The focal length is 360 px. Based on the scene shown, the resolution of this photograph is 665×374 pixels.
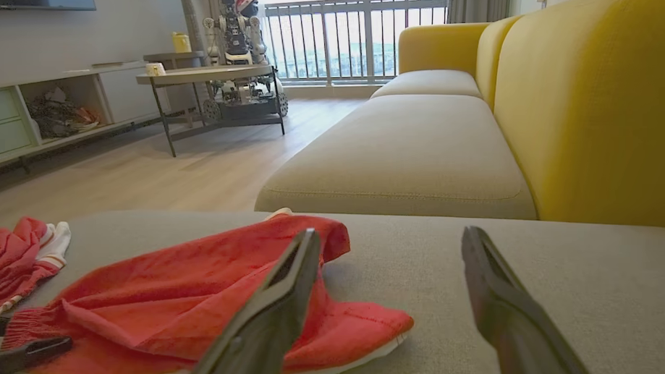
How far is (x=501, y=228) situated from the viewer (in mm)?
414

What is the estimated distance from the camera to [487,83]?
147.0 cm

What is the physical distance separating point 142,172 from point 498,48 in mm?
1745

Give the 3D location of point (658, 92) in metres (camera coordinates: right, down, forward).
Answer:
(0.423, -0.123, 0.403)

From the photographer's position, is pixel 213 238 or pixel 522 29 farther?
pixel 522 29

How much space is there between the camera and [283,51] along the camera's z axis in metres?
3.597

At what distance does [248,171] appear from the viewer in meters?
1.790

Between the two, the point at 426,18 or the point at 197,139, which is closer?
the point at 197,139

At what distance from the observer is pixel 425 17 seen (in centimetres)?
308.1

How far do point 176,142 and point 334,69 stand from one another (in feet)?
5.780

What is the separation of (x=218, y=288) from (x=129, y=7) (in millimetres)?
3034

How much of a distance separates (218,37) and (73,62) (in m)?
0.881

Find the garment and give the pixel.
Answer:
[196,295]

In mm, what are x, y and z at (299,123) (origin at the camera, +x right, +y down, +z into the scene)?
(-228, -455, 2604)

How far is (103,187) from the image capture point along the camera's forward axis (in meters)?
1.753

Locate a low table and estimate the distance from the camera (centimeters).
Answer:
(210, 73), 199.3 centimeters

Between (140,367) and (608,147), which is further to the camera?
(608,147)

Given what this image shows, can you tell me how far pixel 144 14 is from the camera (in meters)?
2.769

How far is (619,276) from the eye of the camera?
306 mm
